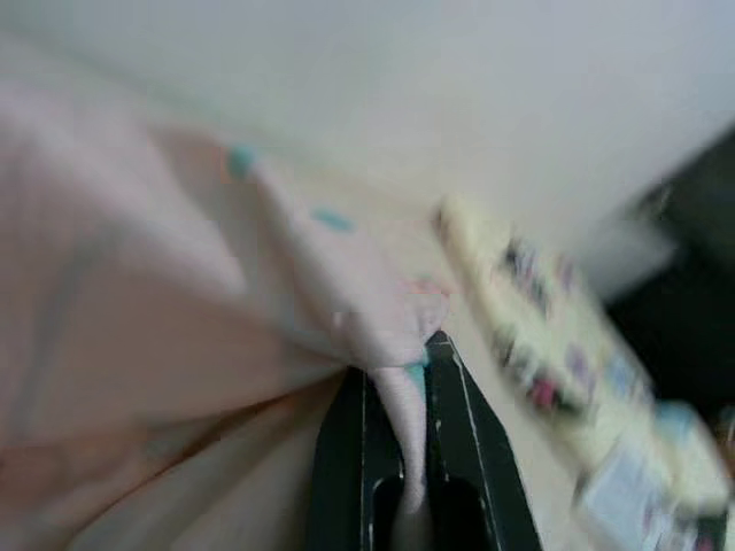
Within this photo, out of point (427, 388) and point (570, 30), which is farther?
point (570, 30)

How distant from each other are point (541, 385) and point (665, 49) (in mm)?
714

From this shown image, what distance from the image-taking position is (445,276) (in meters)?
0.97

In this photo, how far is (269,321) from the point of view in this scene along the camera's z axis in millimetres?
89

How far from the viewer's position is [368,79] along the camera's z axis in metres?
0.84

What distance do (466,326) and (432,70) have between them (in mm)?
487

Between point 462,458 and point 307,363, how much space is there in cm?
3.5

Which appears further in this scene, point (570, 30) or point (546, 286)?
point (546, 286)

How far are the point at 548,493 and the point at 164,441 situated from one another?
2.686 ft

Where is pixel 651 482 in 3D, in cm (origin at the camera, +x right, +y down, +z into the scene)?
(55.1, 40.6, 89.7)

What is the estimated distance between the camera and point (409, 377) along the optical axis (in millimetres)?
76

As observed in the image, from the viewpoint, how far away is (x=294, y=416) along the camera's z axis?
0.09 meters

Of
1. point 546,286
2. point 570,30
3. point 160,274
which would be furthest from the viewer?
point 546,286

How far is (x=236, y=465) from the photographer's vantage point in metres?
0.09

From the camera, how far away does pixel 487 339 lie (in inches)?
36.70

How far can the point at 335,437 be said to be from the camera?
0.07 meters

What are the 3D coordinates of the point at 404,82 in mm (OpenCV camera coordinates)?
(65, -355, 855)

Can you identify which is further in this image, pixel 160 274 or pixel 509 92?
pixel 509 92

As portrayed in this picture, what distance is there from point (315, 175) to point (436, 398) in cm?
84.9

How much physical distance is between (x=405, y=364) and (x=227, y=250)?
0.04 m

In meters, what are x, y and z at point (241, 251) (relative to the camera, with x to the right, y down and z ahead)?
(-0.026, -0.005, 0.096)

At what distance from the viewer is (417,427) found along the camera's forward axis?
71mm

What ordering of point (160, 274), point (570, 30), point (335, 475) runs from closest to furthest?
point (335, 475), point (160, 274), point (570, 30)
